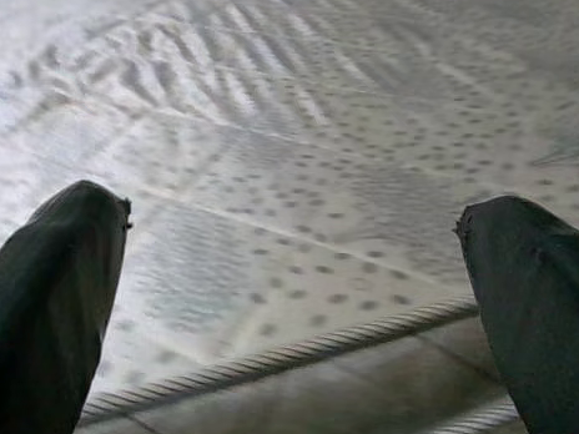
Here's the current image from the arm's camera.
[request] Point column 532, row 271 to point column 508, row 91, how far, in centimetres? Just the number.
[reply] 42
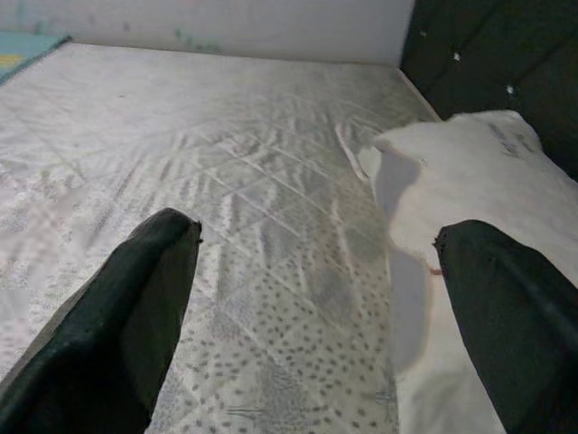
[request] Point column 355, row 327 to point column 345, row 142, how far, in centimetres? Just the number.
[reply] 53
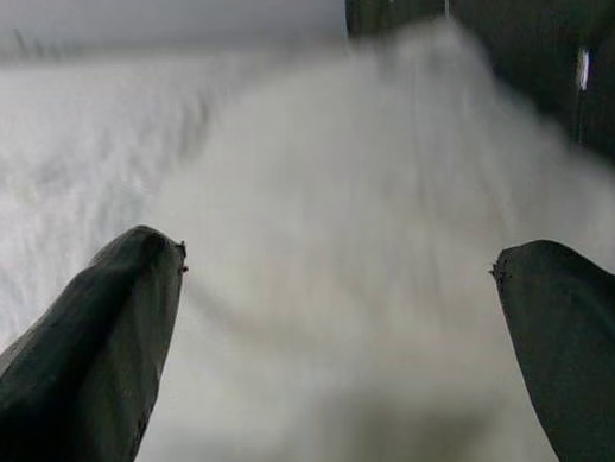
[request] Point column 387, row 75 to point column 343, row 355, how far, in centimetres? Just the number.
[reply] 28
